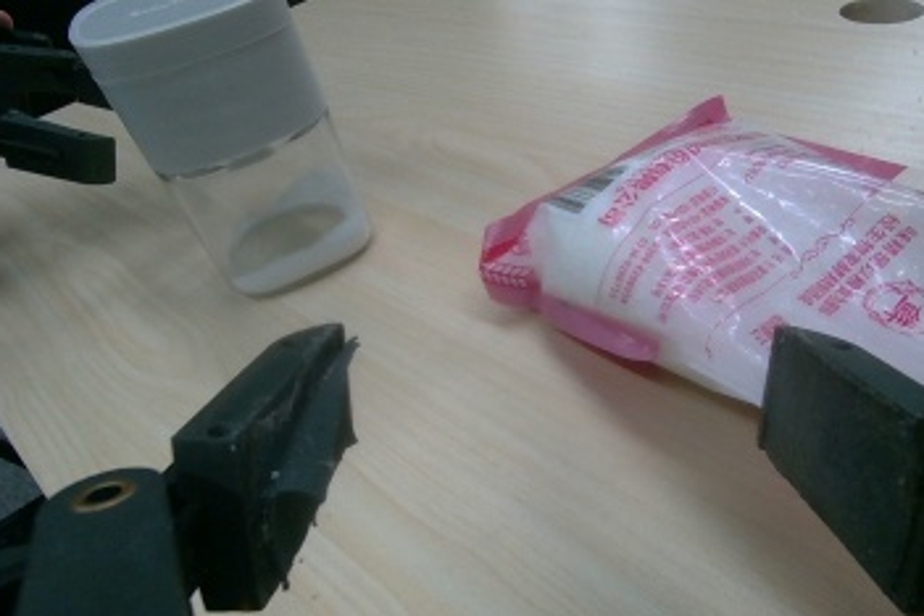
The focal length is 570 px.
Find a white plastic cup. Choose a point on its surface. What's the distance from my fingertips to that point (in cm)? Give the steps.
Where the fingertips would meet: pixel (546, 349), depth ~ 11.2 cm
White plastic cup: pixel (198, 61), depth ~ 20.6 cm
Ahead = object depth - fingertip depth = 20.6 - 11.2 = 9.4 cm
Right of the fingertips ~ -11.9 cm
Down from the fingertips ~ -9.9 cm
Straight-line distance = sqrt(ahead**2 + right**2 + down**2) = sqrt(9.4**2 + (-11.9)**2 + (-9.9)**2) = 18.1 cm
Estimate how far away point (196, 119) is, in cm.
21.6
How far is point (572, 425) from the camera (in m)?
0.190
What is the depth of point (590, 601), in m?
0.150
